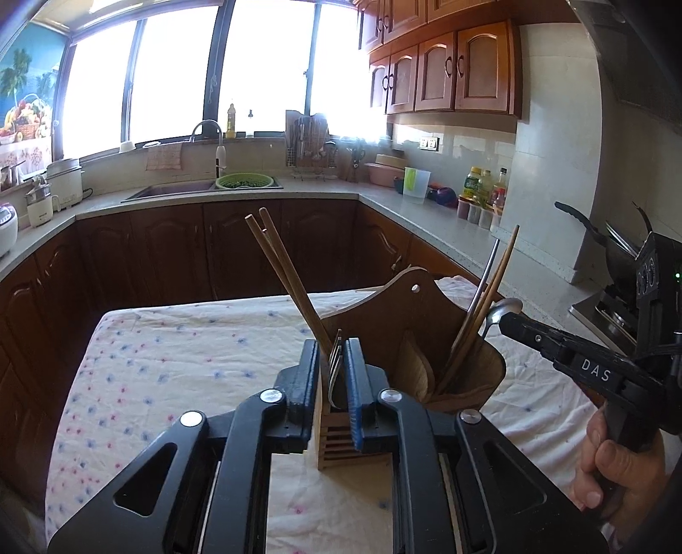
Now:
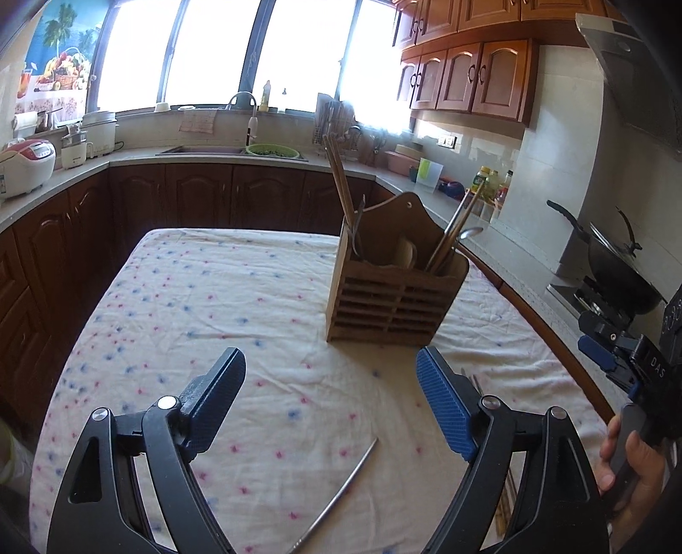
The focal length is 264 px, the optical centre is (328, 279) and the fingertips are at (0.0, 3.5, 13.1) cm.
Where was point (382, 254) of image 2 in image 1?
[382, 361]
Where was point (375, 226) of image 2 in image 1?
[369, 326]
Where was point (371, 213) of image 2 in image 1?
[363, 308]
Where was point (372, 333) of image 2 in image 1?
[374, 457]
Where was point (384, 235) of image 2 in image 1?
[383, 336]
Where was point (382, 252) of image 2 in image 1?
[382, 359]
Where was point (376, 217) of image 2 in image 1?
[370, 313]
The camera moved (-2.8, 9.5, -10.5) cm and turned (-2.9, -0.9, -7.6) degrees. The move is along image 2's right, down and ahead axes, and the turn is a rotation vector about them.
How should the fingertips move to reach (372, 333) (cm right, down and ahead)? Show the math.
Match in image 1: (374, 457)
Lens distortion: too large to triangulate
Estimated depth ≈ 31.8 cm
Right of the camera ≈ 5.5 cm
Down from the camera ≈ 6.7 cm
Offset = (right, down, depth) - fingertips = (5.5, 6.7, 31.8) - (0.0, 3.5, 13.1) = (5.5, 3.2, 18.7) cm
Between the fingers? no
